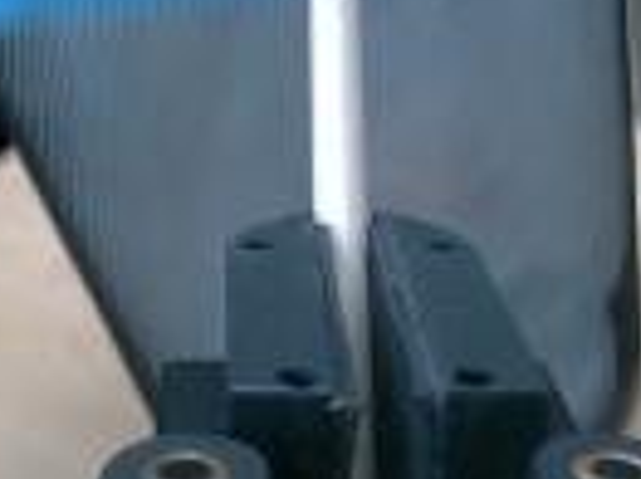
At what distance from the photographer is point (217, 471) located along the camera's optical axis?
0.071m

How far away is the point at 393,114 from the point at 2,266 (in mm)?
393

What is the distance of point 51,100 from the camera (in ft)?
0.929

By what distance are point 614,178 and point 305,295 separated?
0.264m

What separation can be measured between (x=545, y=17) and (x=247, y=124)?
85mm

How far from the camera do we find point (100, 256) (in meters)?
0.319

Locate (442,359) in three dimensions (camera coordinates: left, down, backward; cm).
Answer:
(-0.9, 0.9, -8.1)

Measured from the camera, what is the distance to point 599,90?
1.034 feet

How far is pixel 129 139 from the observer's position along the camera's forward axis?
28.0cm

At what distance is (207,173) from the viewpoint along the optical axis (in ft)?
0.919

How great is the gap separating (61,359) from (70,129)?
24.2cm

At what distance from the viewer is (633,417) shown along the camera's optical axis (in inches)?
15.04

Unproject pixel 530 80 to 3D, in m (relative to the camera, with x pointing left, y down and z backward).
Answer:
(-0.056, -0.043, -0.288)

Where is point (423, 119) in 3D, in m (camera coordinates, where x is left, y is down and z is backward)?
(-0.026, -0.031, -0.275)

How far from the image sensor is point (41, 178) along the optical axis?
315 millimetres

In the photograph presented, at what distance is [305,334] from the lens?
8.5 centimetres
